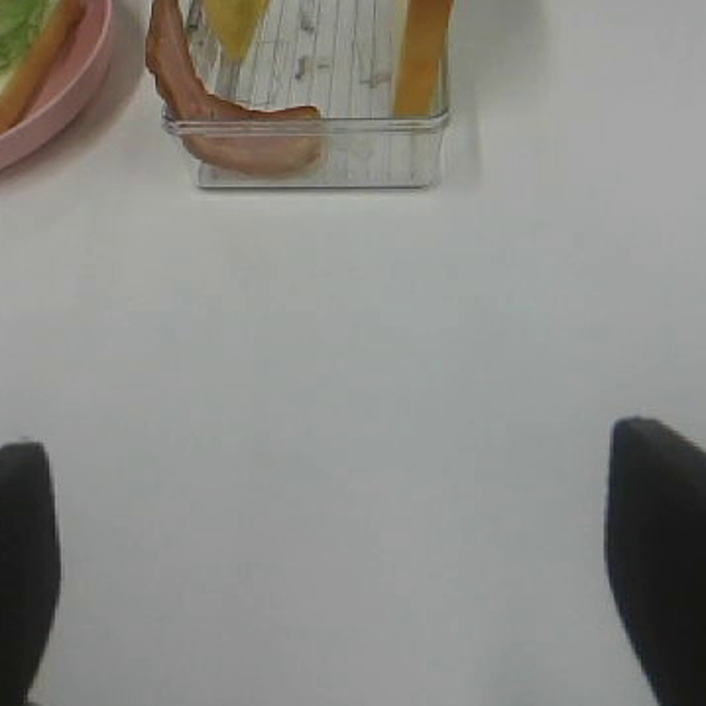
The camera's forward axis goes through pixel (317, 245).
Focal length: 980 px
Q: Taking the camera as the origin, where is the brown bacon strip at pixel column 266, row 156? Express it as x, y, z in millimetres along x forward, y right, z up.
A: (462, -23, 41)
